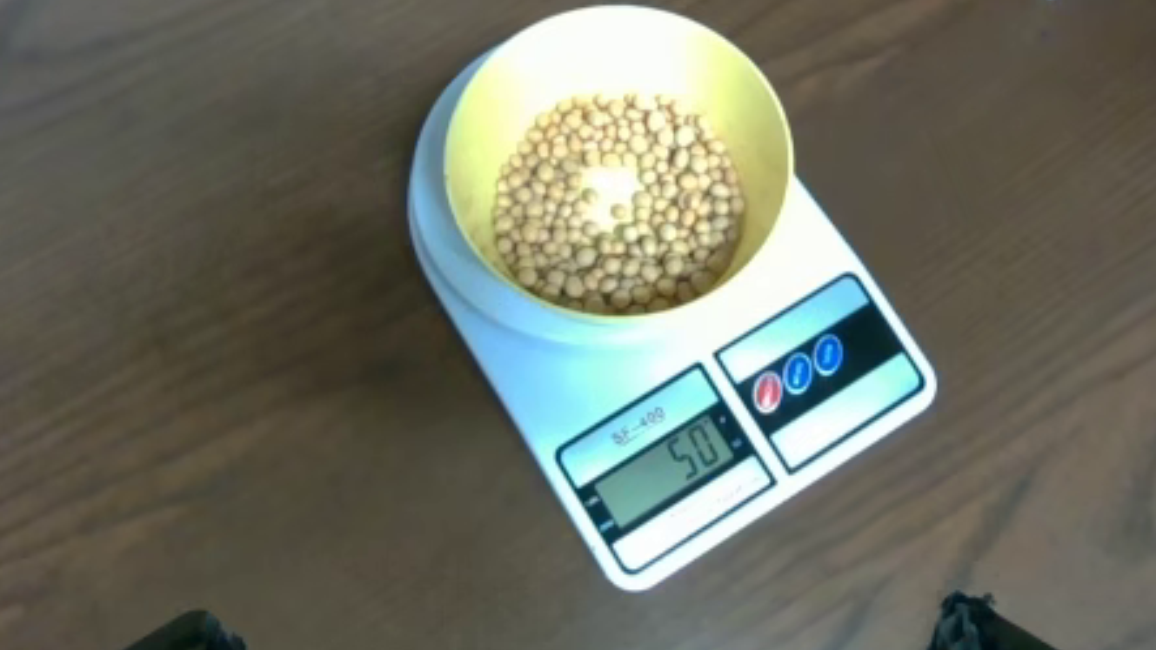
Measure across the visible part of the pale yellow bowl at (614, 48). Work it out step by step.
Actual size ~ 11.8 cm
Opposite edges: (468, 88), (766, 238)
Size in pixels = sqrt((766 - 468)**2 + (238 - 88)**2) = 334 px
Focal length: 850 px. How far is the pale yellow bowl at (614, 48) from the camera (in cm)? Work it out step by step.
Depth = focal length * actual size / size in pixels = 850 * 11.8 / 334 = 30.0 cm
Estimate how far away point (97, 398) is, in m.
0.353
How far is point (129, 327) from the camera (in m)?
0.362
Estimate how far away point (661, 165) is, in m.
0.324
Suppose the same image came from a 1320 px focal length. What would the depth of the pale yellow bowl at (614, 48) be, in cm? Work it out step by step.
Depth = focal length * actual size / size in pixels = 1320 * 11.8 / 334 = 46.6 cm
